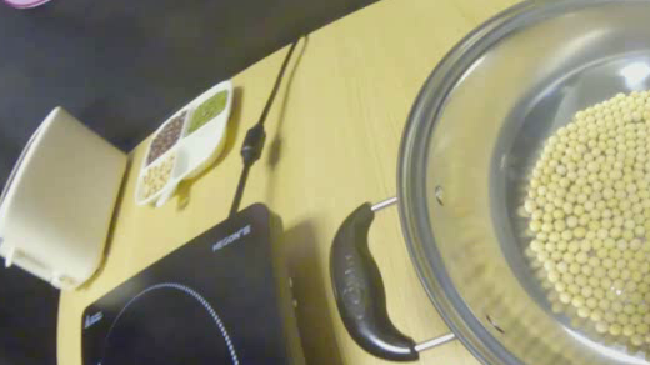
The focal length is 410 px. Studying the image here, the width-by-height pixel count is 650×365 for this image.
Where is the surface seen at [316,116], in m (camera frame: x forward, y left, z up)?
(0.371, 0.010, 0.069)

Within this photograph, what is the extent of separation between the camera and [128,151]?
0.588 metres

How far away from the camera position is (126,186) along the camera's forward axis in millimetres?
525

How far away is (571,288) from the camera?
160mm

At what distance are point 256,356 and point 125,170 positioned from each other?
0.467 metres

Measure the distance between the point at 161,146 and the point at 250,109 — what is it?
0.444 ft

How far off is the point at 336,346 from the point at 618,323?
165 mm

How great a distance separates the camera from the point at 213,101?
477mm

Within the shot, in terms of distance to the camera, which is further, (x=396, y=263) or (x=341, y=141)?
(x=341, y=141)

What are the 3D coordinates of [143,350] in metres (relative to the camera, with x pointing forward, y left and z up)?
(0.254, 0.147, -0.129)

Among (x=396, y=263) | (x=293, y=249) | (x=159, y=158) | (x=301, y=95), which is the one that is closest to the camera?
(x=396, y=263)

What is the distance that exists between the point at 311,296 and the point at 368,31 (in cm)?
32.6

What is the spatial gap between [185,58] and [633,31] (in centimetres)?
49.9

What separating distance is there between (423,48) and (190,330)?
0.329 meters

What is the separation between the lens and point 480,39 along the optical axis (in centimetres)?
20.5

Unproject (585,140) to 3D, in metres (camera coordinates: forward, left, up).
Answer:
(0.193, -0.146, 0.031)

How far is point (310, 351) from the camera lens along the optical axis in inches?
9.42

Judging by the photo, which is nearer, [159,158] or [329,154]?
[329,154]

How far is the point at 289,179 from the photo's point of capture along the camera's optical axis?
34.1 cm

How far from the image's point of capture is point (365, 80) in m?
0.367

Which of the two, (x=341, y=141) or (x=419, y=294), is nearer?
(x=419, y=294)

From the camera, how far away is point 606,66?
0.192 metres

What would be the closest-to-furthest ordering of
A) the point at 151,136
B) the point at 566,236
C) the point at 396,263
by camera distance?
the point at 566,236 → the point at 396,263 → the point at 151,136
